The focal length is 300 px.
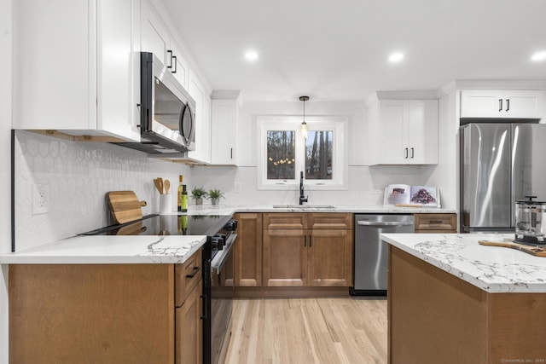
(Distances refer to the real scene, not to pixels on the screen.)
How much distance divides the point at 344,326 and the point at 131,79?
7.68ft

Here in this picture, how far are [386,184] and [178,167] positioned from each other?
2.56 meters

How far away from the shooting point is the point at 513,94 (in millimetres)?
3109

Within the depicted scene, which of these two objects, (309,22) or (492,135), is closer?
(309,22)

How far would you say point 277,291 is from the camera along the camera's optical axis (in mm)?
3121

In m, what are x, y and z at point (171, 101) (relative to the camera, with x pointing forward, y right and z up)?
(1.79, -0.61, 0.49)

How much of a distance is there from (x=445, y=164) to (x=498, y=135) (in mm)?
554

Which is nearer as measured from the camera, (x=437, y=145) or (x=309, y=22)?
(x=309, y=22)

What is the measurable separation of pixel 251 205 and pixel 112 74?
261 centimetres

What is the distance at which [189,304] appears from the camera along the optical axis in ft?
4.18

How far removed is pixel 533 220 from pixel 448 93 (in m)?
2.37

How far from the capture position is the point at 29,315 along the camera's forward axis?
3.58 feet

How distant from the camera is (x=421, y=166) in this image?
377 cm

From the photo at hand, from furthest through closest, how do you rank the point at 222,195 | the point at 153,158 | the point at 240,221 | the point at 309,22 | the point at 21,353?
the point at 222,195, the point at 240,221, the point at 153,158, the point at 309,22, the point at 21,353

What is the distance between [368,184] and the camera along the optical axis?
3.83m

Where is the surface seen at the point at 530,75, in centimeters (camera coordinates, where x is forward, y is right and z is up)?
(294, 255, 106)

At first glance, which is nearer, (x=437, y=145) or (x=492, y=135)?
(x=492, y=135)

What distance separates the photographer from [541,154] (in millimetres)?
2885

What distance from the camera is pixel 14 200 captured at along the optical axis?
3.78ft

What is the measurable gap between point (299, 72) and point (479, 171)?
2015 millimetres

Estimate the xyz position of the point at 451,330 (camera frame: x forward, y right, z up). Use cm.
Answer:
(110, 66, -55)

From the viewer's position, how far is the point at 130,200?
205 cm

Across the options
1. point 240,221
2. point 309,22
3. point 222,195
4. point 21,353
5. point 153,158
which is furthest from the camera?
point 222,195
